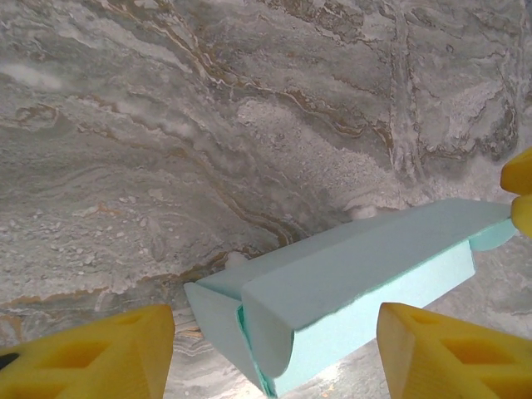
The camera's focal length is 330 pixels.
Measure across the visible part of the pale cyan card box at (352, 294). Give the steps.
Actual size ~ 17.3 cm
Endpoints: (215, 346), (514, 233)
Apparent size = sqrt((514 - 215)**2 + (346 - 233)**2) = 320 px
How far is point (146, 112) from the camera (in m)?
0.23
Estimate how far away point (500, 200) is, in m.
0.40
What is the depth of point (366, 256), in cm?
15.1
